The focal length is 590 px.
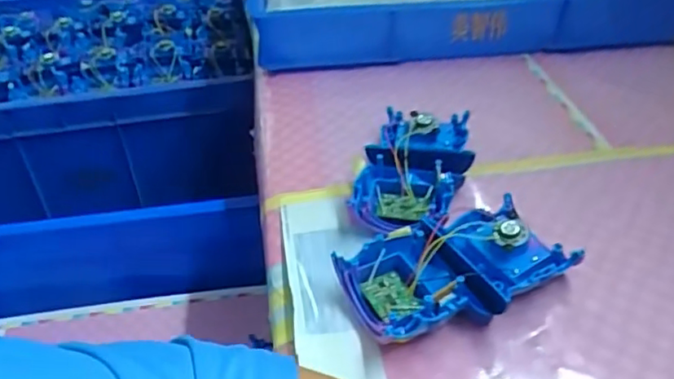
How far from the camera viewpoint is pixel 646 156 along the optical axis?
1.808 ft

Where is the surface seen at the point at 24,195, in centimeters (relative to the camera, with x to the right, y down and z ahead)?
(-46.1, 0.8, 87.6)

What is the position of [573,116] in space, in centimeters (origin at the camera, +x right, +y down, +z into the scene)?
(24.5, -7.5, 60.9)

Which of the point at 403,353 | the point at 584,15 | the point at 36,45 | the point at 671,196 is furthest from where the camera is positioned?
the point at 36,45

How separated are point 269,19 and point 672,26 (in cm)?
47.6

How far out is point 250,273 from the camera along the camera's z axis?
72.3cm

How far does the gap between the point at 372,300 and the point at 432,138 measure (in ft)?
0.61

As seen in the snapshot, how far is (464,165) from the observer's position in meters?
0.51

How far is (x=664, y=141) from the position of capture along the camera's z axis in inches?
22.49

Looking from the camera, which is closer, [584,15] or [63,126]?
[584,15]

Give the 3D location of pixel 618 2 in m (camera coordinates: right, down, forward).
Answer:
(0.318, -0.212, 0.664)

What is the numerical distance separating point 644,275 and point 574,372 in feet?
0.37

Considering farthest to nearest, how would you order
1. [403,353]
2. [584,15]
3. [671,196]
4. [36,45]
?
[36,45] > [584,15] > [671,196] > [403,353]

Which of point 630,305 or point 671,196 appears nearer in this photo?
point 630,305

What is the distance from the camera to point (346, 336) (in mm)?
411

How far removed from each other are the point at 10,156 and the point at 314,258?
57.4 cm

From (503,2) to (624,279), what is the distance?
361mm

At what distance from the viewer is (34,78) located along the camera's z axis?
2.828 feet

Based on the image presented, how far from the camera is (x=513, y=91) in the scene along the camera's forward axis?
2.069ft

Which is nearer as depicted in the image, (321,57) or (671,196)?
(671,196)

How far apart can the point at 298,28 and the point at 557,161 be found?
12.42 inches

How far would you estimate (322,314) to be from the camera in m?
0.43

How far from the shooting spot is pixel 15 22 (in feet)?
3.50
